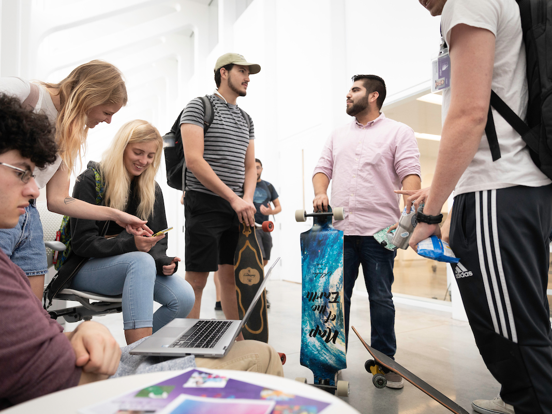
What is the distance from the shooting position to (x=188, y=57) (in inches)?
510

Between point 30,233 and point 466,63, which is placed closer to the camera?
point 466,63

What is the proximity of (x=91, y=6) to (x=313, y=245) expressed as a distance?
6276 mm

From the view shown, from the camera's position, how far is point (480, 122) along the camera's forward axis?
3.37 ft

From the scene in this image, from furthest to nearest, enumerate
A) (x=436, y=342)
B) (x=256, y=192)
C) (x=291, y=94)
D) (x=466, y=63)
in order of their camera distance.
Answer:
(x=291, y=94)
(x=256, y=192)
(x=436, y=342)
(x=466, y=63)

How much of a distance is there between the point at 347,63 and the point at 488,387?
4.43 metres

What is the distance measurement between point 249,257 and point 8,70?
3.20m

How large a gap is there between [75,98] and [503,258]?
1650 mm

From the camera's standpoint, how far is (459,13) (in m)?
1.03

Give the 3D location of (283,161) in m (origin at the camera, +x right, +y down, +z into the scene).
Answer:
(0.14, -0.83, 6.94)

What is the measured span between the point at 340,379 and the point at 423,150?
11.8ft

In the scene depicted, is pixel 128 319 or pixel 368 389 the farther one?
pixel 368 389

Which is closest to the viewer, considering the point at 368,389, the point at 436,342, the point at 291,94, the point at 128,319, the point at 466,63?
the point at 466,63

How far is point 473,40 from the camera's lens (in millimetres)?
1021

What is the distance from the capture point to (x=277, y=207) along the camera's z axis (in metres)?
4.70

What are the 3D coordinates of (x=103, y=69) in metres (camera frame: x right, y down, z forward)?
(-0.76, -0.60, 1.64)

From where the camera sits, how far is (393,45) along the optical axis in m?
4.35

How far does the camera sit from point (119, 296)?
1.84 metres

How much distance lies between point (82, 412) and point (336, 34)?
218 inches

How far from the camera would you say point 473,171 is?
1.10 metres

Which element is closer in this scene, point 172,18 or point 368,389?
point 368,389

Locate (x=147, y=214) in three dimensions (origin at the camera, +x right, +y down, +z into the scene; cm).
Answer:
(-69, 4, 202)

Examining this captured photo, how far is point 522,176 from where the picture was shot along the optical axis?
1016 mm
